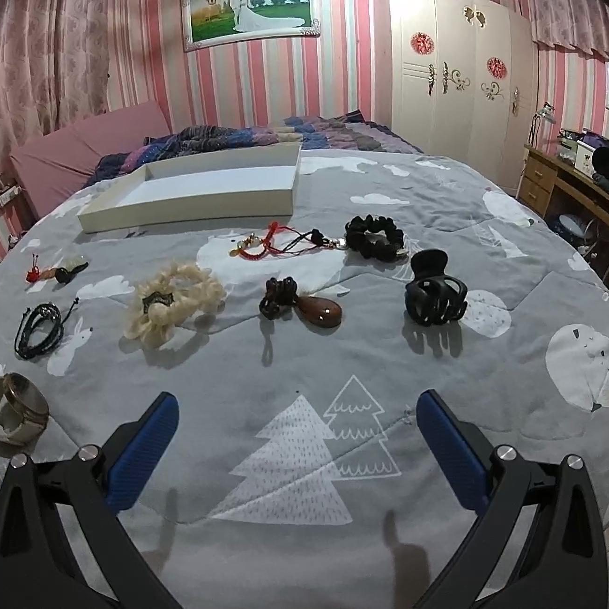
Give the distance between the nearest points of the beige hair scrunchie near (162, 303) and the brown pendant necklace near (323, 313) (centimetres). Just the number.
3

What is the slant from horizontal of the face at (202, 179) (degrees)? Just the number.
2

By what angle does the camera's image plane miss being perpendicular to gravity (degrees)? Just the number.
47

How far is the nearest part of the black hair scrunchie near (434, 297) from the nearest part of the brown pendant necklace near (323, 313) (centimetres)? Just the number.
5

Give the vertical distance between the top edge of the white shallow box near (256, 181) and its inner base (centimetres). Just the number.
3

